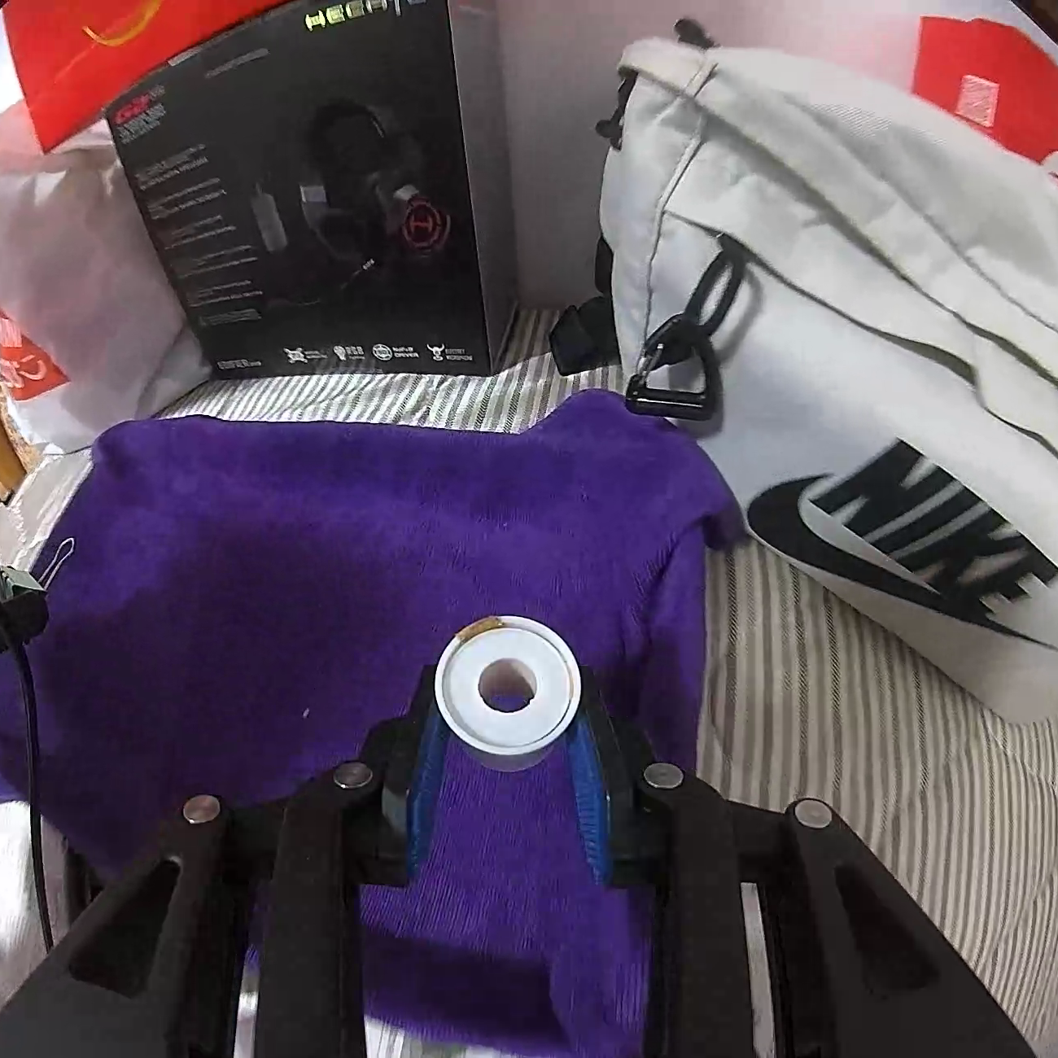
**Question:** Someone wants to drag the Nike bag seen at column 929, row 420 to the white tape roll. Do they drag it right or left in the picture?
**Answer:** left

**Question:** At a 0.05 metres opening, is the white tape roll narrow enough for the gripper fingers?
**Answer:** Yes

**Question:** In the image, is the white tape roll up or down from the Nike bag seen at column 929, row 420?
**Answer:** down

